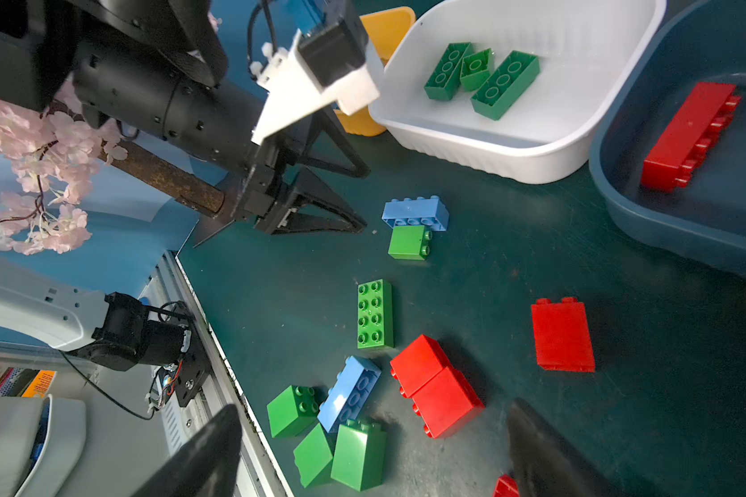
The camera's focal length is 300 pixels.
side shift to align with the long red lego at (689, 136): 0.216 m to the right.
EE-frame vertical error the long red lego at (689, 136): 0.058 m up.
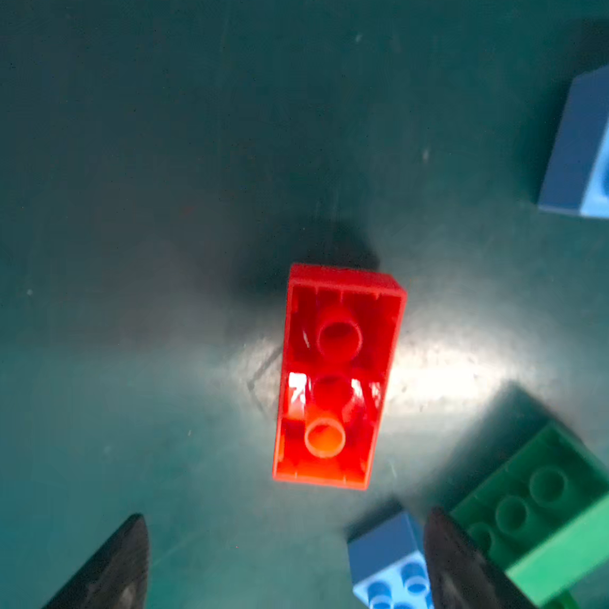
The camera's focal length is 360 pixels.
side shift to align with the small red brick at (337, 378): 0.018 m to the right.
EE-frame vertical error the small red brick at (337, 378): 0.022 m up.
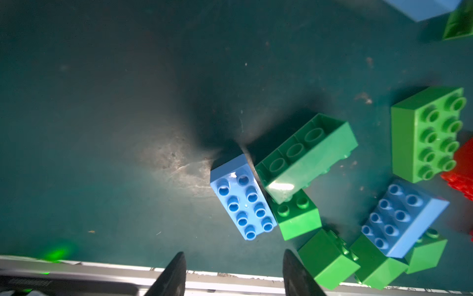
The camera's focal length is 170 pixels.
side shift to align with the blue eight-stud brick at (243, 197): 0.010 m to the right.
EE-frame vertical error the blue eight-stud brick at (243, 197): 0.005 m up.
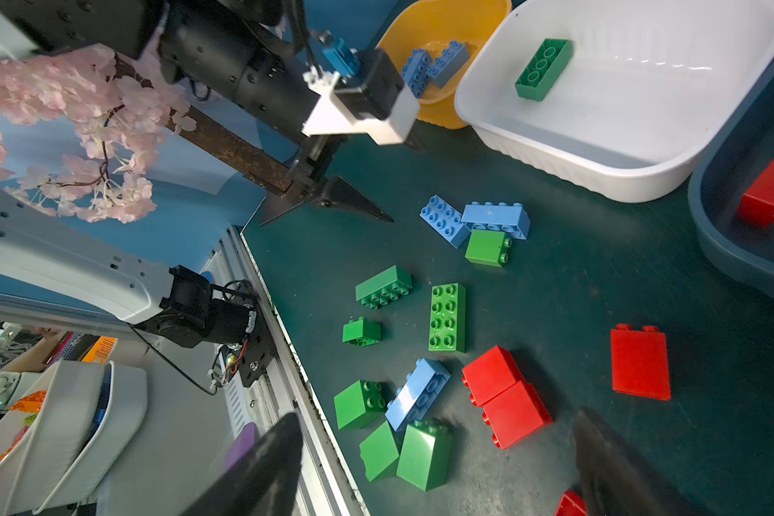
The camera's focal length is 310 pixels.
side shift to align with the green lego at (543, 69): 0.134 m to the right.
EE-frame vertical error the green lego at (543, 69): 0.104 m up.
